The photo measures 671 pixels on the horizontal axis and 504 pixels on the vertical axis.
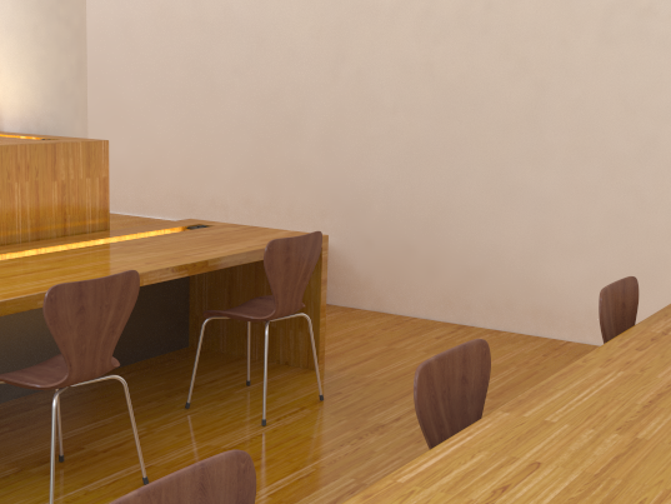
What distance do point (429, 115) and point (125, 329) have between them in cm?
206

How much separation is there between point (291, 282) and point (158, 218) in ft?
9.62

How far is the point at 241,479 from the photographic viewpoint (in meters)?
1.77

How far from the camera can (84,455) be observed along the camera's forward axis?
373cm

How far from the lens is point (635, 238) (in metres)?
5.41

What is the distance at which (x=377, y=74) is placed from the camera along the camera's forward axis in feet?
19.8

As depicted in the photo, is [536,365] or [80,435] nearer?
[80,435]

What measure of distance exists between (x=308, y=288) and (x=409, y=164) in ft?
4.55

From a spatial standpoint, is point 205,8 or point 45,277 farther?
point 205,8

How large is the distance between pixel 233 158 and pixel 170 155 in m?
0.47

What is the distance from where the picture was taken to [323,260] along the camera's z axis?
15.8 ft

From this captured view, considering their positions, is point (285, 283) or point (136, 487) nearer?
point (136, 487)

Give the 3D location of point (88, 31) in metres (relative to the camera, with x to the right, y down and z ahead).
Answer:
(-1.55, -1.37, 7.06)

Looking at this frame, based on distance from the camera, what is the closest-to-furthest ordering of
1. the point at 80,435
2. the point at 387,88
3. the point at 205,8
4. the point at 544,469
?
the point at 544,469, the point at 80,435, the point at 387,88, the point at 205,8

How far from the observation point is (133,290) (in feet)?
11.0

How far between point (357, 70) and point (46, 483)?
3.30 m

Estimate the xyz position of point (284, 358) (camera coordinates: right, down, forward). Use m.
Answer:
(-0.23, 0.48, 4.99)

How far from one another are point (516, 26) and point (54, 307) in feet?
10.8

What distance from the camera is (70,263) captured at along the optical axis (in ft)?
12.9

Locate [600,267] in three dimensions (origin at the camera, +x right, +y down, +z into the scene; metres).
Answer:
(1.32, 0.08, 5.51)

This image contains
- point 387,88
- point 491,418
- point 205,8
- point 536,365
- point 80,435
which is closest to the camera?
point 491,418

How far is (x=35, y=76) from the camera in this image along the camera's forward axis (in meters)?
5.01

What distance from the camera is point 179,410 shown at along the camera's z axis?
426 cm
